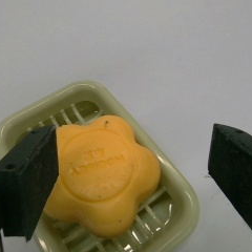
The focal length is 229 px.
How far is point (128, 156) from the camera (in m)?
0.113
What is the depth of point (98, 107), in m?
0.170
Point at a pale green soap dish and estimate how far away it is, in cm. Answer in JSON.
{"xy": [87, 87], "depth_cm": 16.3}
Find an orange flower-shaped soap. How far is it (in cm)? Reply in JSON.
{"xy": [108, 173], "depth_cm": 11.0}
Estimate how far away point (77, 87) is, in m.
0.162
